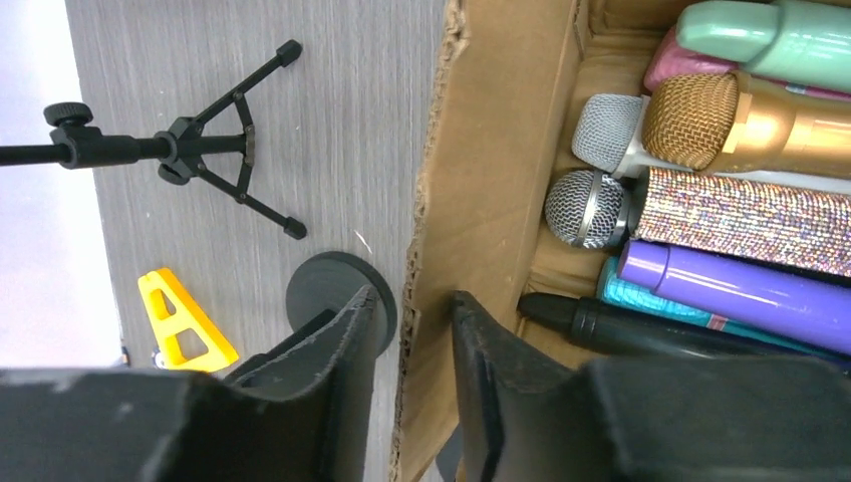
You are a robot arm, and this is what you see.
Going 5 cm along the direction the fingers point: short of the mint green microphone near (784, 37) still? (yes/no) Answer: yes
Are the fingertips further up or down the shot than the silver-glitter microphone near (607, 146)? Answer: In the shot, the fingertips appear further down.
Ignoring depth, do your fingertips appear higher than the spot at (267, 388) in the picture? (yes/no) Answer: Yes.
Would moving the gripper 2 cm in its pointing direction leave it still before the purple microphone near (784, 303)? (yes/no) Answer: yes
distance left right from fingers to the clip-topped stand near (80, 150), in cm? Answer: It's 19.2 cm to the left.
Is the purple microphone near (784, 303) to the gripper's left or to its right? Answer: I'm going with right.
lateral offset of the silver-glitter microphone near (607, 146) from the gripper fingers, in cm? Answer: My estimate is 10.8 cm to the right.
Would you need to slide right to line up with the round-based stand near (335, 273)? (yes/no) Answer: no
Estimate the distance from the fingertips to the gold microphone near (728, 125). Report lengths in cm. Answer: 16.3 cm away.
